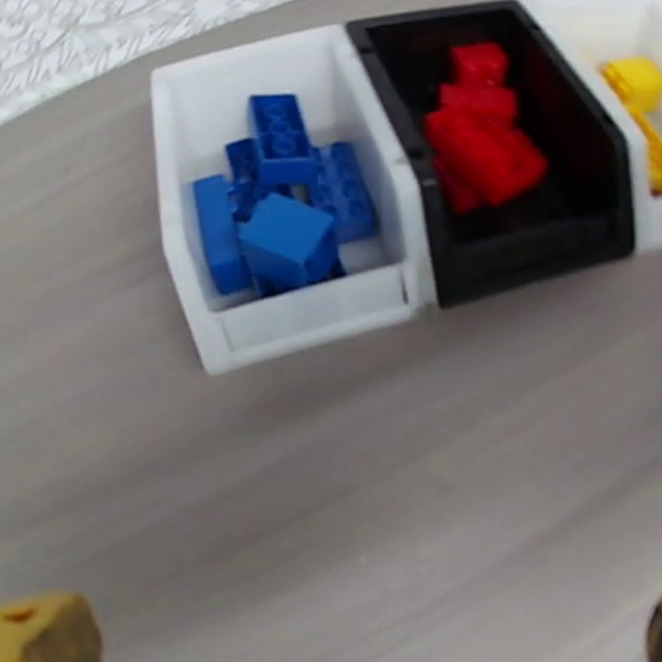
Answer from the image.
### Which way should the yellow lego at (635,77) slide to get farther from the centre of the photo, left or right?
right

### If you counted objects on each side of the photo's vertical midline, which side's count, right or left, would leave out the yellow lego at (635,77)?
left

